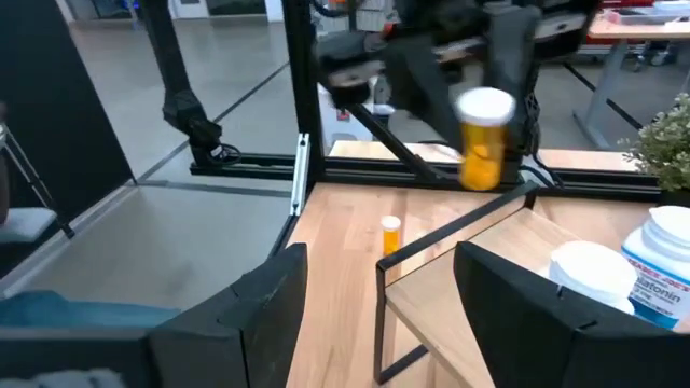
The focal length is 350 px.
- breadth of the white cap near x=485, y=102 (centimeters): 2.9
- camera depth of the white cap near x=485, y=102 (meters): 0.184
